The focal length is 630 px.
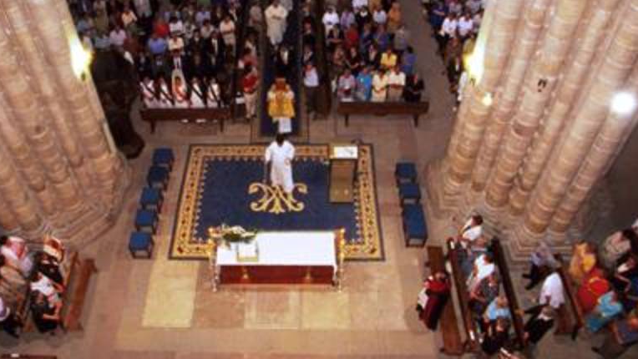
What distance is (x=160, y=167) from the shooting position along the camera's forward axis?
44.8ft

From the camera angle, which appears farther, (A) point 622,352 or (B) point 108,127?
(B) point 108,127

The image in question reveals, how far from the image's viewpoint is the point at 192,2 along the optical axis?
17219 millimetres

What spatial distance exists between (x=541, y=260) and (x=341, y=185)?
13.8 ft

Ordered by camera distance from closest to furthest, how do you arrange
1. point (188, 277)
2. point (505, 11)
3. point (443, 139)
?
point (505, 11) → point (188, 277) → point (443, 139)

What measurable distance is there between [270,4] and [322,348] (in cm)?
1107

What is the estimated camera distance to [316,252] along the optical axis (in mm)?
11653

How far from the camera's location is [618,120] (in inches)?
379

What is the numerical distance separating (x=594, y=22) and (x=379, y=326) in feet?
19.9

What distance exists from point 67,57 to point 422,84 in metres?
8.04

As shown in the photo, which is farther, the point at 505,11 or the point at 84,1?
the point at 84,1

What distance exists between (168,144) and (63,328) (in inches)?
209

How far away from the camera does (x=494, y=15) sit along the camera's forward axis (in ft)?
33.6

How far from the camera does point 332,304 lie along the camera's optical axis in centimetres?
1173

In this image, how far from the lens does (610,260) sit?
1170cm

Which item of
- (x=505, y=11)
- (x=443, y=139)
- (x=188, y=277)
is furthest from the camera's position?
(x=443, y=139)

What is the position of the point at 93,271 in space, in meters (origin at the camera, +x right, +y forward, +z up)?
(-4.40, 11.97, -1.81)

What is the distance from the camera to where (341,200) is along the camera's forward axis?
44.8ft

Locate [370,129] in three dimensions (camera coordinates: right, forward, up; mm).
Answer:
(1227, 15381, 1211)

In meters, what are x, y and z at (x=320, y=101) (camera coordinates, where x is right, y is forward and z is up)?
(0.01, 15.28, 1.90)

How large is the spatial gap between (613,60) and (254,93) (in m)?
8.07

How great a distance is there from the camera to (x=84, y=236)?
1241cm
